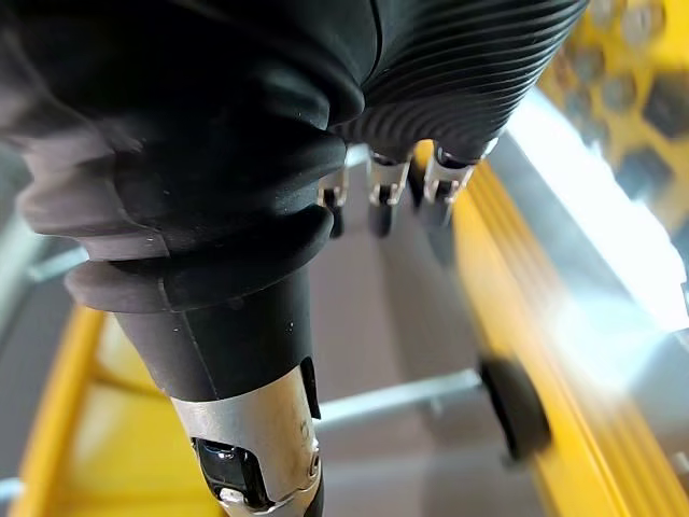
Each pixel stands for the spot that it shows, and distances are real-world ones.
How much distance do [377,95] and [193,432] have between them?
9.3 centimetres

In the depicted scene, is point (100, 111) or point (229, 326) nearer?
point (100, 111)

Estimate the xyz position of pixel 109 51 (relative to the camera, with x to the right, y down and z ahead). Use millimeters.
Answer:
(-27, -27, 39)

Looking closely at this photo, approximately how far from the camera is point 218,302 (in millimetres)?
61

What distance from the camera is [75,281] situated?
0.061 metres

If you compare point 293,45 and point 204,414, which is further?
point 204,414

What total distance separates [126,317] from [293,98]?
52mm

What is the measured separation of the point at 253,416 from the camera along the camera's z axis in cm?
7.7

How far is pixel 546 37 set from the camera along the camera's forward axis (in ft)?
0.213

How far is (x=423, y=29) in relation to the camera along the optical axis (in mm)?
61

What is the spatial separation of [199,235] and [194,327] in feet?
0.065

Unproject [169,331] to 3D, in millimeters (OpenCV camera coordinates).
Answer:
(-33, 12, 65)

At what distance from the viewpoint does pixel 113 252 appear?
5.8 centimetres

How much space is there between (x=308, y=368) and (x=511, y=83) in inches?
3.41

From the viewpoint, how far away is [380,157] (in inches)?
5.86

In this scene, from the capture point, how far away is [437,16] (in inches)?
2.38

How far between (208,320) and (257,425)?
3.2cm

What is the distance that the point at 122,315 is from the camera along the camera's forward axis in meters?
0.064

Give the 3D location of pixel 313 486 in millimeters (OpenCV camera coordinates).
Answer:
(-7, 64, 98)

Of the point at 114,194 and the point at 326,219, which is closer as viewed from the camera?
the point at 114,194

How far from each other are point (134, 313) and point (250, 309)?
0.069 feet
